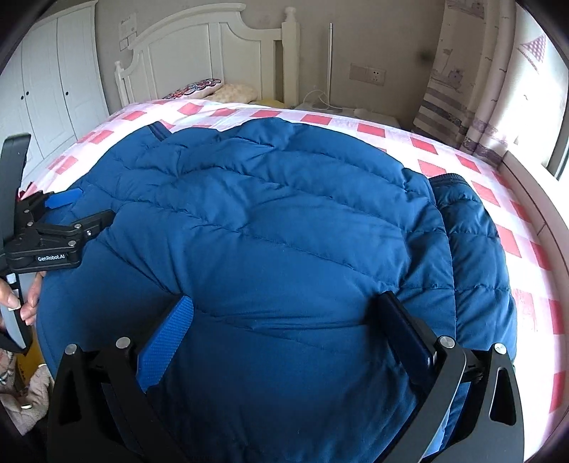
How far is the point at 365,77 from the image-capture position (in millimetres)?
823

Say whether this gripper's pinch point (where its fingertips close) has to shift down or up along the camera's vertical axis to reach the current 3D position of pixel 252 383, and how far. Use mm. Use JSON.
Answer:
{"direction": "down", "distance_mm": 27}

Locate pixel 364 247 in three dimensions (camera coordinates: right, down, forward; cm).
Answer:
(4.4, 0.6, 11.8)

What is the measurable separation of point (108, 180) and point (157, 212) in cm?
14.9

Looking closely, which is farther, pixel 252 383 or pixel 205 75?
pixel 205 75

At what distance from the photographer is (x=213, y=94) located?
87.3 centimetres

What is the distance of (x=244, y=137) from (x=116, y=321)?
181 mm

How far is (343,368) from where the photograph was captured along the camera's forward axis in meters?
0.085

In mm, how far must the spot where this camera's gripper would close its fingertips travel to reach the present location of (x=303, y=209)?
53

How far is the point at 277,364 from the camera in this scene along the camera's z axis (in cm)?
8.6

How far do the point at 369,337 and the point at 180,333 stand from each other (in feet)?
0.301

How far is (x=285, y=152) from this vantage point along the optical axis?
16.8cm

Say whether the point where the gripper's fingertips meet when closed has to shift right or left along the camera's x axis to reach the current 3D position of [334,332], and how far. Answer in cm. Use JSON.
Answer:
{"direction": "right", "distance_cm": 2.2}

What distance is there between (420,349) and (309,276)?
6.3 cm

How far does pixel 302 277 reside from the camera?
10.8 cm

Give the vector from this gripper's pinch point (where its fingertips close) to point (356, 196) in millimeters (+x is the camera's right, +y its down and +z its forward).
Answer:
(45, -64, 11)

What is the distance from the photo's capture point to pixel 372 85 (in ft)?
2.763

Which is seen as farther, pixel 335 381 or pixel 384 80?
pixel 384 80

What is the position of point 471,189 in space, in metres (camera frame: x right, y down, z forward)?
(0.181, -0.046, 0.156)

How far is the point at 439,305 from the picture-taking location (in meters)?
0.095

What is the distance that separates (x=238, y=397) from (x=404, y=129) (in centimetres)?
124.2

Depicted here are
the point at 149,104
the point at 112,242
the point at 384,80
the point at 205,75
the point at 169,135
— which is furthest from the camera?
the point at 205,75

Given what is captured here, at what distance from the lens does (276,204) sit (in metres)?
0.134

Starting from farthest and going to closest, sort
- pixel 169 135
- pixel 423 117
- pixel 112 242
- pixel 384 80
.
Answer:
pixel 384 80
pixel 423 117
pixel 169 135
pixel 112 242

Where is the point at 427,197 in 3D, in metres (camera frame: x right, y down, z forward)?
(0.118, -0.033, 0.156)

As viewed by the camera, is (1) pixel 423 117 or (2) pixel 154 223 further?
(1) pixel 423 117

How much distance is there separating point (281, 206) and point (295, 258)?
0.116 ft
